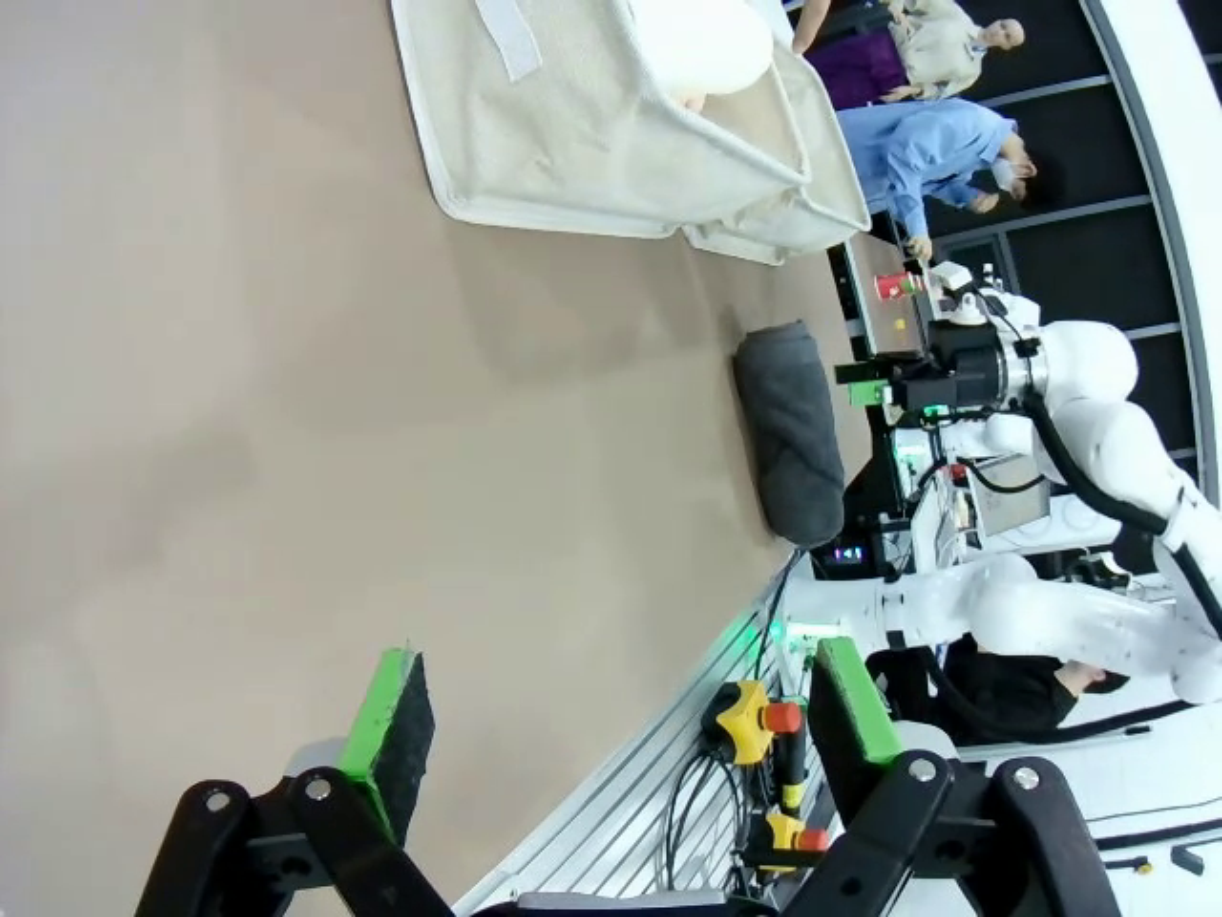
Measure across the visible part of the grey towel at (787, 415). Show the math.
True size ≈ 21.2 cm
Endpoints: (769, 327), (814, 547)
Size in pixels = sqrt((814 - 769)^2 + (547 - 327)^2) = 225 px
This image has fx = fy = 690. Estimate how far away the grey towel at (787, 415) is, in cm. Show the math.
Distance from the camera = focal length * true size / size in pixels = 690 * 21.2 / 225 = 65.0 cm
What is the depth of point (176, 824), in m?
0.079
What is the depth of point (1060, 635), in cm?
75.2
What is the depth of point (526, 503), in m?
0.369
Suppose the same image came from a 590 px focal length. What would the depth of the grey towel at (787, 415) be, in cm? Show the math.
Distance from the camera = focal length * true size / size in pixels = 590 * 21.2 / 225 = 55.6 cm
